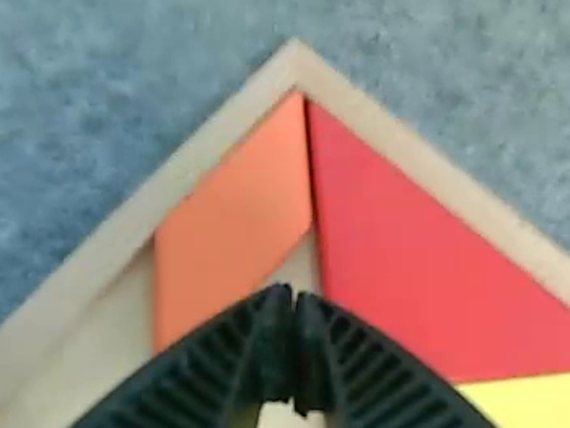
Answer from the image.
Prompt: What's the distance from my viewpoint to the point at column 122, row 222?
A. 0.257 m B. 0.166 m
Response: B.

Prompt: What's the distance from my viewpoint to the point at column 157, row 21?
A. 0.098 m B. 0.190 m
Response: B.

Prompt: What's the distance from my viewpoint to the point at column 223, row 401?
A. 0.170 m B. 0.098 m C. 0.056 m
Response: B.

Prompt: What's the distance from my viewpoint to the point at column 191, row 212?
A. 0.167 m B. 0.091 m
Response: A.

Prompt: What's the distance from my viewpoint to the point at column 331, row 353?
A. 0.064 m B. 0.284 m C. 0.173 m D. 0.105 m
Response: D.

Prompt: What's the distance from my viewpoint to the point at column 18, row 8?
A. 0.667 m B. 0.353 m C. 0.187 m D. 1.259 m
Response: C.

